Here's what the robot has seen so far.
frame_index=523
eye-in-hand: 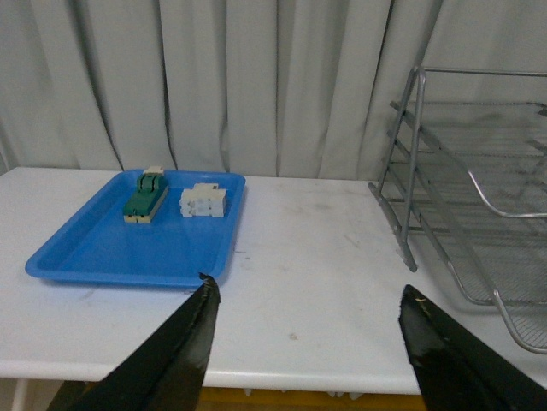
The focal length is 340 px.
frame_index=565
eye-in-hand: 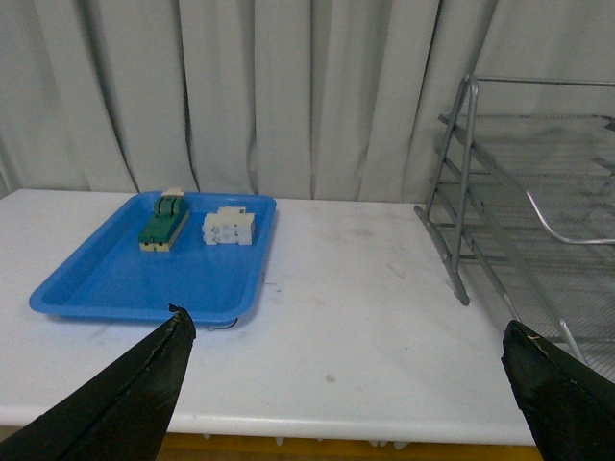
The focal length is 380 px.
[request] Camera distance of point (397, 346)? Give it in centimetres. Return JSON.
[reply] {"result_cm": 44.2}
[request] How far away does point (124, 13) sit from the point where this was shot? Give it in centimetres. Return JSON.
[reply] {"result_cm": 57.2}
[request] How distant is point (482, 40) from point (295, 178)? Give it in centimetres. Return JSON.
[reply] {"result_cm": 37.8}
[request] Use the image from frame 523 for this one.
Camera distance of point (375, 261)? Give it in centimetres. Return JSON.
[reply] {"result_cm": 52.4}
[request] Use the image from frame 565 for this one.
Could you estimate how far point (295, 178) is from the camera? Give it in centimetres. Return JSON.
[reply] {"result_cm": 72.5}
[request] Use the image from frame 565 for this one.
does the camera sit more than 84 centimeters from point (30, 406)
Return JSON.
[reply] {"result": false}
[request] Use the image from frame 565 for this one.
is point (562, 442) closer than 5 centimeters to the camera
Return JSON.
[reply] {"result": false}
